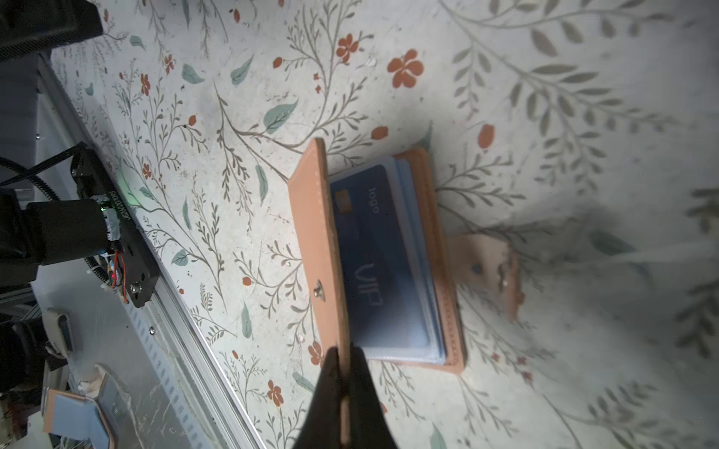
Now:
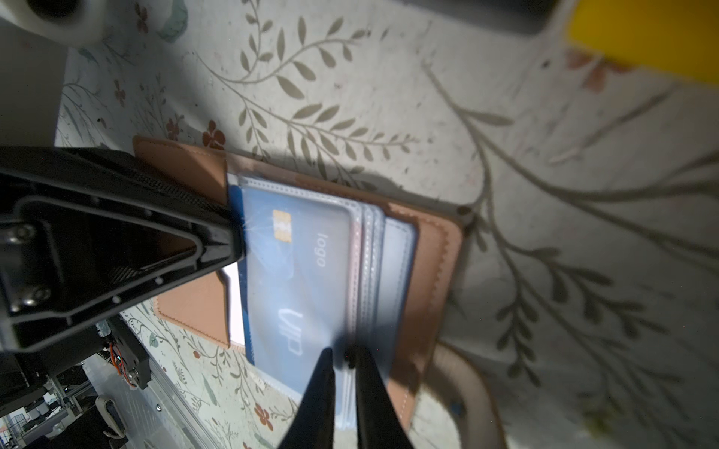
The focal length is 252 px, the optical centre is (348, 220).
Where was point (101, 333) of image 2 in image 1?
[110, 236]
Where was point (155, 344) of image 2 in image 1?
[182, 262]
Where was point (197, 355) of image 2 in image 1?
[247, 281]
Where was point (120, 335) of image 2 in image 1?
[134, 243]
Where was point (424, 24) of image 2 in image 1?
out of view
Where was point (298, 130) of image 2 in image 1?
[532, 85]
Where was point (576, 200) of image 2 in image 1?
out of view
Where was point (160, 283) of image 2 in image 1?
moved
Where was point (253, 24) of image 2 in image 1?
out of view
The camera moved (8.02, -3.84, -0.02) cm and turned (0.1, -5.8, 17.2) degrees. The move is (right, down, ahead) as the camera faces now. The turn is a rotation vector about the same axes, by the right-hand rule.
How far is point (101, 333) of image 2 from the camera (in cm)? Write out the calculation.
In image 1: (110, 236)
Lens distortion: small
Corrected for the turn = (110, 236) rotated by (-0.1, 5.8, -17.2) degrees = (168, 296)
Disparity in x = 168 − 101 = 67 px
Pixels from centre = 168 − 348 = -180 px
Depth = (focal length × move right − pixels from centre × move ahead) ÷ disparity = (252 × 8.02 − (-180) × (-0.02)) ÷ 67 = (2021.04 − 3.6) ÷ 67 = 2017.44 ÷ 67 = 30.1 cm
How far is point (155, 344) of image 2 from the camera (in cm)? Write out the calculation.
In image 1: (182, 262)
Lens distortion: small, but non-square pixels can throw off triangulation
Estimated depth ≈ 25.8 cm
